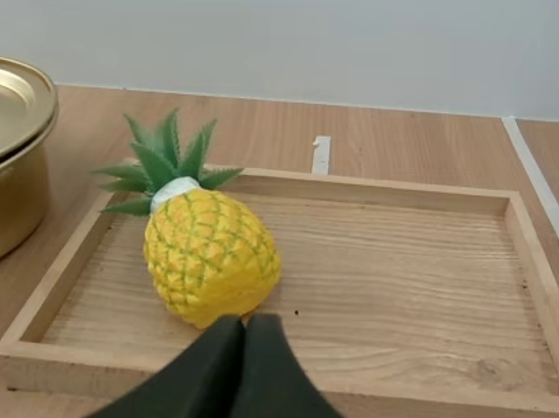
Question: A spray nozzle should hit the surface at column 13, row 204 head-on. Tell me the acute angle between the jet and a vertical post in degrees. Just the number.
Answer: 76

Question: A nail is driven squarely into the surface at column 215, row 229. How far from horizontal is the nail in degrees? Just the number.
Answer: 80

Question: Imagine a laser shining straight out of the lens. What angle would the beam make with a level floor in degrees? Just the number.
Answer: 38

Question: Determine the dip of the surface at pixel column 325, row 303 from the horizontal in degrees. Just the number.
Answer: 0

